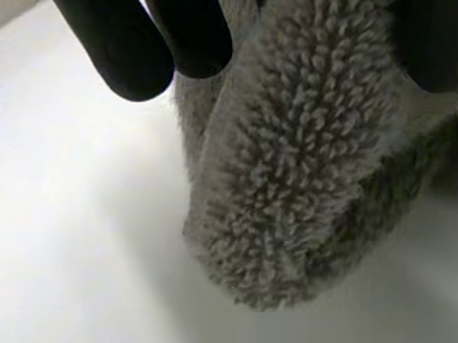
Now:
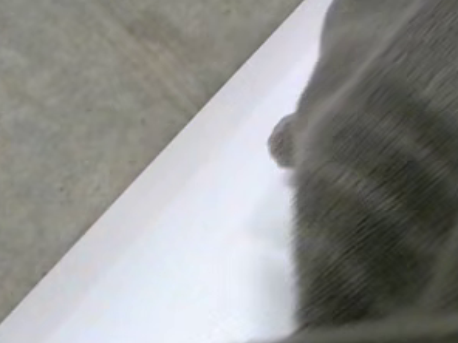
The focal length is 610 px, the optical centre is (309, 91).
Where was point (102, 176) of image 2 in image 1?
out of view
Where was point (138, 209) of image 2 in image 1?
[29, 39]
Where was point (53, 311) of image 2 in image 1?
out of view
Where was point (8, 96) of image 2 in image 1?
out of view
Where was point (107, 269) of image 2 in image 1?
out of view
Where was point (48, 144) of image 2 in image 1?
out of view
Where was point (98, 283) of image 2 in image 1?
out of view
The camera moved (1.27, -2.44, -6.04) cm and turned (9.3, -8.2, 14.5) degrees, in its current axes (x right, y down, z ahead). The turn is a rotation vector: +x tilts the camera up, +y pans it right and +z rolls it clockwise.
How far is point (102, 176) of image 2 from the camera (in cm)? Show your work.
Same point in image 1: out of view, so can't triangulate
Depth ≈ 64.1 cm
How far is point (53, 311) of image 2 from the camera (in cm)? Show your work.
Same point in image 1: out of view, so can't triangulate
Depth ≈ 54.0 cm
